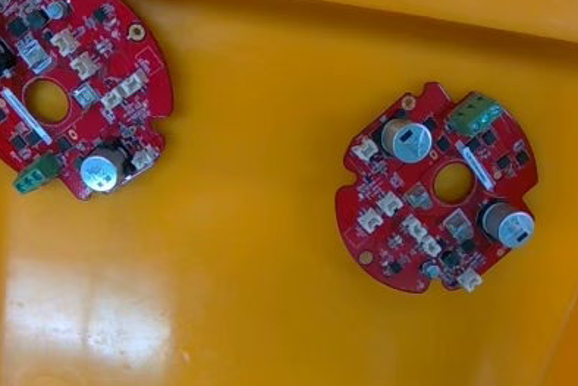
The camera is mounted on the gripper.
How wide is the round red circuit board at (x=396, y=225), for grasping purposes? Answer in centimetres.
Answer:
9.0 cm
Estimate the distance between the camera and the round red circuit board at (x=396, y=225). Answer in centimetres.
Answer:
25.0 cm
